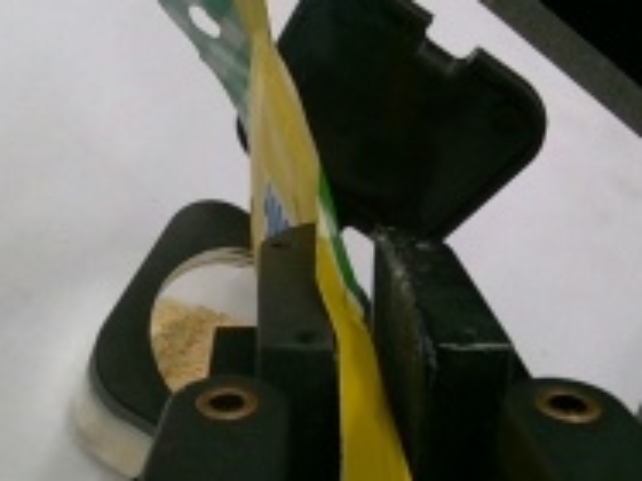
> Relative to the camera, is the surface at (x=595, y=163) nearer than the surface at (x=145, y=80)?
No.
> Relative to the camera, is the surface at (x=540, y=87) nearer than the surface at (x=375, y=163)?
No.
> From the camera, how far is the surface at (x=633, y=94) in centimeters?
130.5
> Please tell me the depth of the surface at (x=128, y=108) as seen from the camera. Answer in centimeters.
32.9
